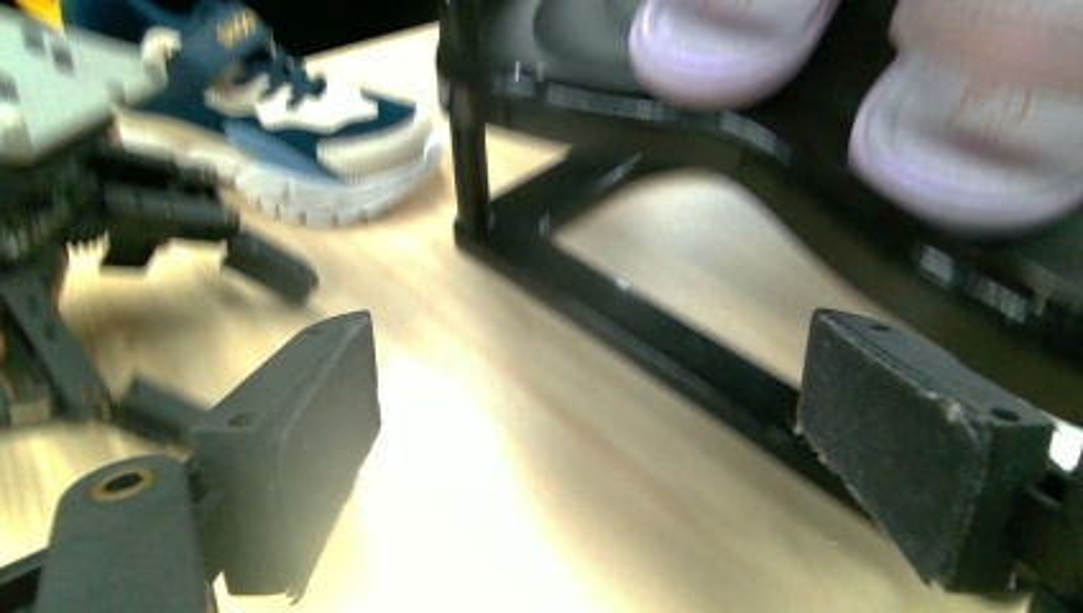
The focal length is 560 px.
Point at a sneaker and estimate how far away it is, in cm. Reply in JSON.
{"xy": [320, 146], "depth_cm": 29.1}
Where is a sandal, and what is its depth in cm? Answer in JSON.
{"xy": [716, 49], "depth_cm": 15.9}
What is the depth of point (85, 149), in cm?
20.2
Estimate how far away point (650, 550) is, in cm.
18.1
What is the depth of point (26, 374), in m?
0.166
